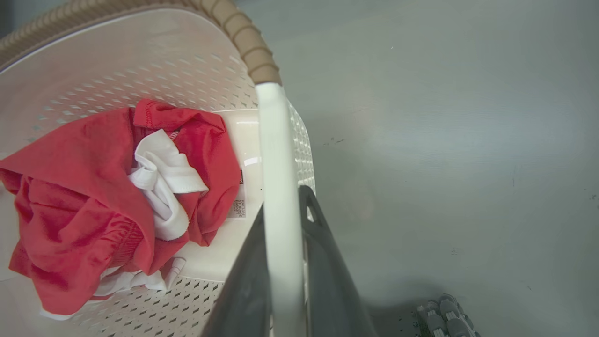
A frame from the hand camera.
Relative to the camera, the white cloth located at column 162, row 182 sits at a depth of 188 mm.
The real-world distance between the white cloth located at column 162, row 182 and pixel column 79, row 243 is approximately 74 mm.
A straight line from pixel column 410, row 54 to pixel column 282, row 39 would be 192 mm long.
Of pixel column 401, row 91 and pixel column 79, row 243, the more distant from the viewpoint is pixel column 401, row 91.
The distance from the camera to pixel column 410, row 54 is 323 mm.
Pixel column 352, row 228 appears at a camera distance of 381 mm.
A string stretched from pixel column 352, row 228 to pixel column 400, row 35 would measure 293 mm.
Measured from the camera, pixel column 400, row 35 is 323 mm away.
